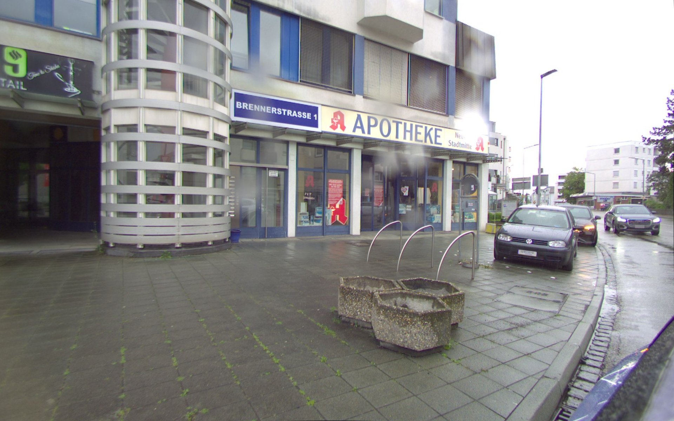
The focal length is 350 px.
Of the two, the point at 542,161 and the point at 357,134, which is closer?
the point at 357,134

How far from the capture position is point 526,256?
8.07 meters

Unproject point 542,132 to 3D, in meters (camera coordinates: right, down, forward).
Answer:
(11.24, -3.81, 18.67)

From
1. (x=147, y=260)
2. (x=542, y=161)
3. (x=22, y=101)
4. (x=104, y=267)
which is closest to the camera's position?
(x=104, y=267)

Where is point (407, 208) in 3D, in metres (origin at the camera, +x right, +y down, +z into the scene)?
(3.26, 0.09, 15.22)

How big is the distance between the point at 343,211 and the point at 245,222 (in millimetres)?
3506

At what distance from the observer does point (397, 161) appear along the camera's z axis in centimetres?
1526

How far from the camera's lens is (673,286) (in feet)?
21.7

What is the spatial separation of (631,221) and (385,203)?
12275 mm

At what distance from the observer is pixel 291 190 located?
11.4m

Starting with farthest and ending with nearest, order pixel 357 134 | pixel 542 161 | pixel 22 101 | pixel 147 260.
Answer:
pixel 542 161, pixel 357 134, pixel 22 101, pixel 147 260

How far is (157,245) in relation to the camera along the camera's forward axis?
24.3ft

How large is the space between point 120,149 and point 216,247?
3.56 metres

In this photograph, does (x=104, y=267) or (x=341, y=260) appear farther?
(x=341, y=260)

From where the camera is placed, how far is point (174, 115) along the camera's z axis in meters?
7.43

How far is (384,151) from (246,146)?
5.26 m

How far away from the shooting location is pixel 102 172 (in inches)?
310

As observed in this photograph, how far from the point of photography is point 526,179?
4410 centimetres

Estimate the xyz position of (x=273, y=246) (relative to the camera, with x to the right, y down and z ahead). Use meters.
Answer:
(-1.58, 1.02, 9.32)

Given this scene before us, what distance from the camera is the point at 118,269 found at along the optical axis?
6113 mm

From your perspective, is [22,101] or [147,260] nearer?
[147,260]

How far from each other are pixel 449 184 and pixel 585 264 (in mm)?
6739

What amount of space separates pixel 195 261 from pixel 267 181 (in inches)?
165
